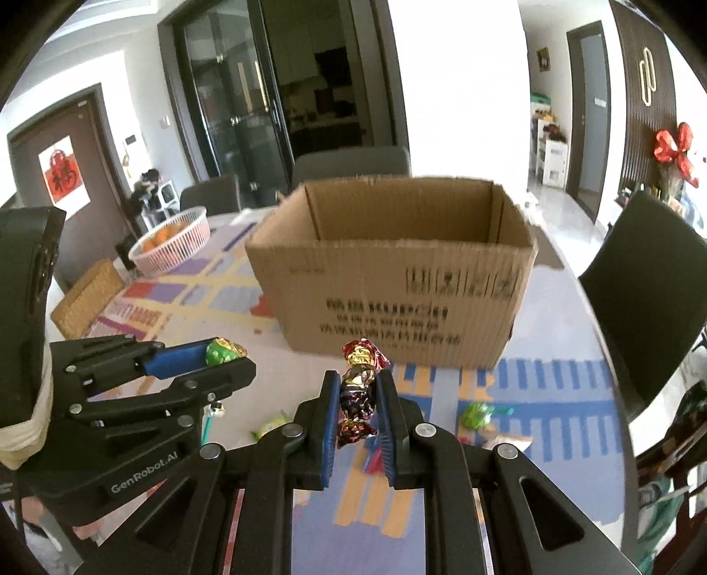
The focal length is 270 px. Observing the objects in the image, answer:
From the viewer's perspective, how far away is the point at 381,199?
0.977 feet

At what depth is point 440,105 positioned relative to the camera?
0.944m

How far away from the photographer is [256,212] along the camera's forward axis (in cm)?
71.6

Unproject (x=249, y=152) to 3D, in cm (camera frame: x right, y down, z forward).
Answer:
(-71.7, -101.0, 150.8)

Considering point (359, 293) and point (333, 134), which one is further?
point (333, 134)

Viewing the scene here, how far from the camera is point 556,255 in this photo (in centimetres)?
37.6

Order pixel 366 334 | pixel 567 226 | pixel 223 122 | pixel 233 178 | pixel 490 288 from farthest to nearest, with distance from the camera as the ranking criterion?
pixel 567 226 > pixel 223 122 > pixel 233 178 > pixel 366 334 > pixel 490 288

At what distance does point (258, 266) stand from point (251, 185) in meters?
1.791

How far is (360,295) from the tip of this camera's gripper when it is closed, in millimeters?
97

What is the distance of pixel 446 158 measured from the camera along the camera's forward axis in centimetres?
112.1

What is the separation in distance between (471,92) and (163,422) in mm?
1380

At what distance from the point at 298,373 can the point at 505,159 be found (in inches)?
51.48

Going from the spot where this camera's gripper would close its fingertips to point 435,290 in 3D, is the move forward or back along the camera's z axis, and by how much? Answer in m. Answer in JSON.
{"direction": "forward", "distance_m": 0.064}

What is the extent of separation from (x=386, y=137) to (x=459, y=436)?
149.7 centimetres

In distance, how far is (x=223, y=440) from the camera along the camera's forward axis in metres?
0.235

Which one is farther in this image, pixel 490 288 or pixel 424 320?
pixel 424 320

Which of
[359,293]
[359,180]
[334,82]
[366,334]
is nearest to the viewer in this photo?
[359,293]

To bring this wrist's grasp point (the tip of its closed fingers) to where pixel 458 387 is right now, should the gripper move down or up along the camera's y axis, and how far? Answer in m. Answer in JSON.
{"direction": "down", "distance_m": 0.045}

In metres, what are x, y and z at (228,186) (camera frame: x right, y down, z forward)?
(-0.431, -0.395, 0.777)

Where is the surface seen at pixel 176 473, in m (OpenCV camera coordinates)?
(-0.048, 0.044, 0.050)

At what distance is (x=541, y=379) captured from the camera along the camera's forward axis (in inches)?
9.07

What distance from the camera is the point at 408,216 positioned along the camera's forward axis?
30.4 centimetres

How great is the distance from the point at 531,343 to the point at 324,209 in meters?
0.296

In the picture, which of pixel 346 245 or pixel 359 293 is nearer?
pixel 346 245

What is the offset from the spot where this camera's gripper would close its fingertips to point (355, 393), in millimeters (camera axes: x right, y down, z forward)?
(-2, 0, -20)

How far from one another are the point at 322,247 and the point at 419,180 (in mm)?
154

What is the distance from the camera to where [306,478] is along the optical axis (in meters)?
0.061
